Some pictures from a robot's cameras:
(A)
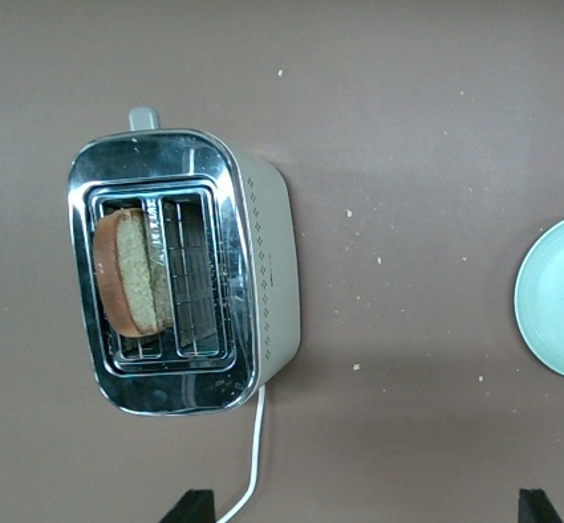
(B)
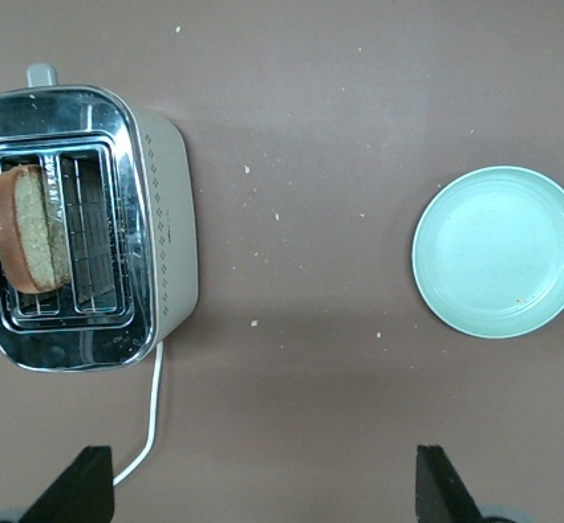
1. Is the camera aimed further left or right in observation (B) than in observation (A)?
right
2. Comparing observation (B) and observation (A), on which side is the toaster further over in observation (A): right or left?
right
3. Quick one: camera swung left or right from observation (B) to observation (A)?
left
